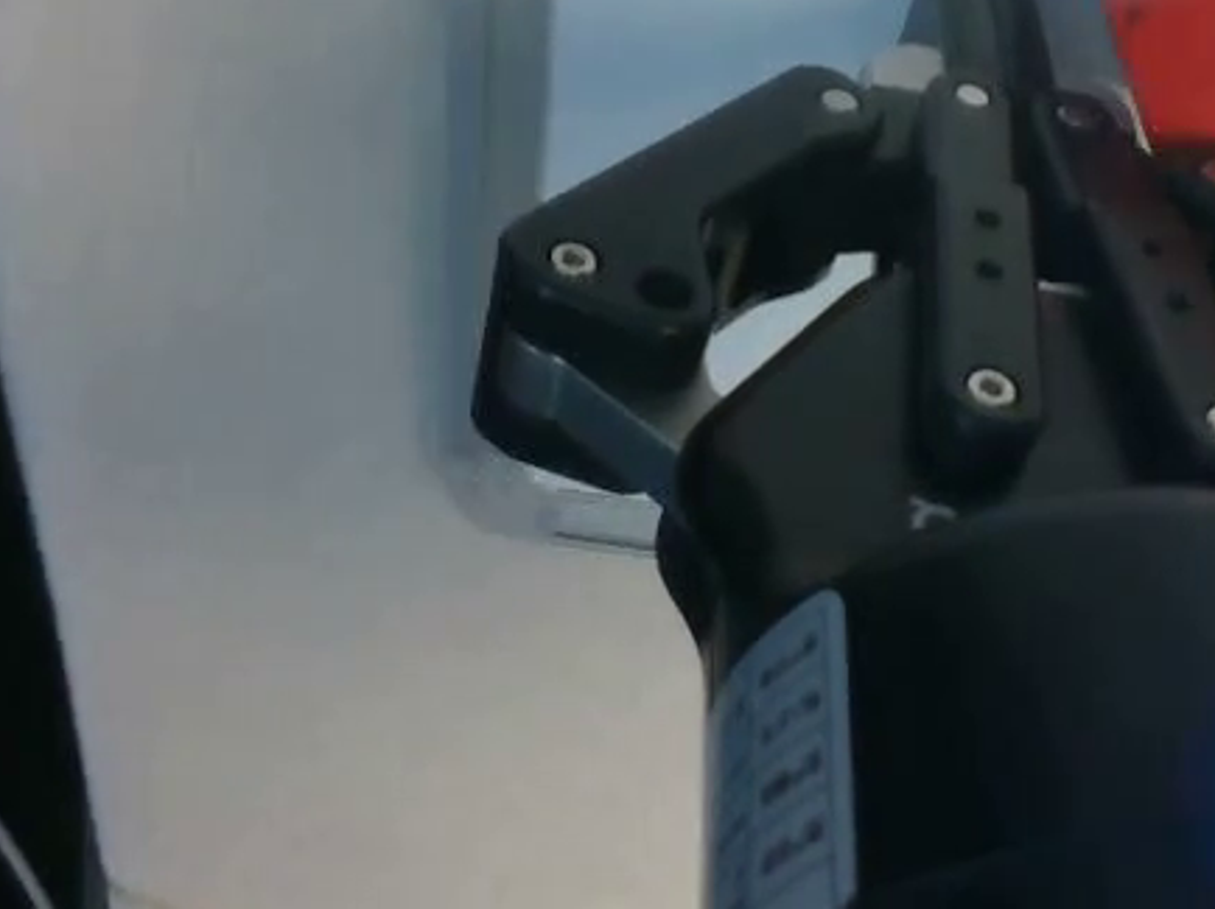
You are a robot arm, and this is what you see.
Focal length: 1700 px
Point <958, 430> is 0.14 meters above the table.
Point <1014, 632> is 0.17 meters above the table.
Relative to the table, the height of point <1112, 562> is 0.16 meters.
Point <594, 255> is 0.12 meters above the table.
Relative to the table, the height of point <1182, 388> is 0.13 meters.
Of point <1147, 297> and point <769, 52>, point <1147, 297> is higher.
